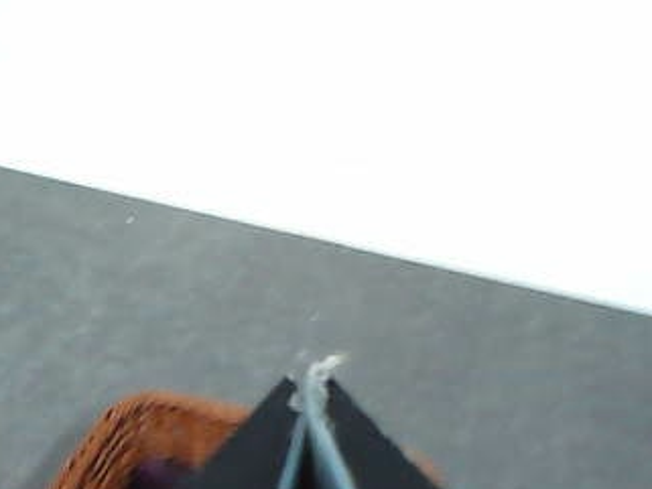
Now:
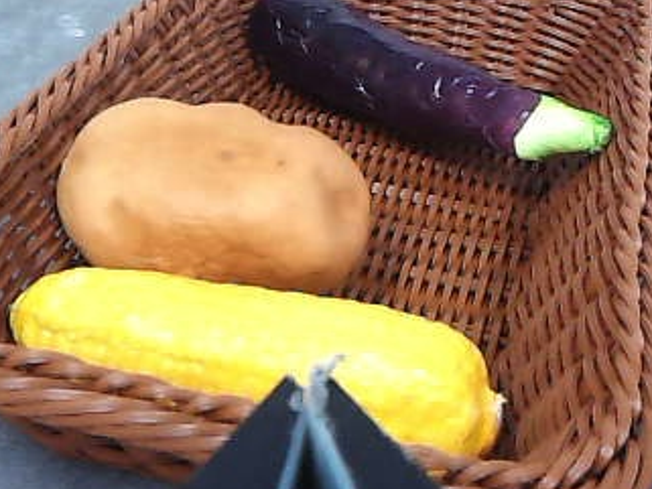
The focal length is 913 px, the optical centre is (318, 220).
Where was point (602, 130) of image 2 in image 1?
out of view
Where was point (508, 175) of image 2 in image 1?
out of view
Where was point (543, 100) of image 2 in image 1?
out of view
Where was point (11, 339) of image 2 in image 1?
out of view
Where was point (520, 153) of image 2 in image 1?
out of view
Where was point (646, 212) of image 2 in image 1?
out of view
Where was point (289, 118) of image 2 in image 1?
out of view
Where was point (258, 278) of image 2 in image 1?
out of view
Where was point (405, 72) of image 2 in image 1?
out of view
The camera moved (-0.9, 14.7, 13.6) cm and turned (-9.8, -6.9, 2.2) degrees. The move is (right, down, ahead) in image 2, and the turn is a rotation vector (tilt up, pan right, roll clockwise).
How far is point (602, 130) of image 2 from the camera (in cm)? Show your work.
Match in image 1: out of view, so can't triangulate
Depth ≈ 29.5 cm
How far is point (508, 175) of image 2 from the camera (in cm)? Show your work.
Match in image 1: out of view, so can't triangulate
Depth ≈ 34.9 cm
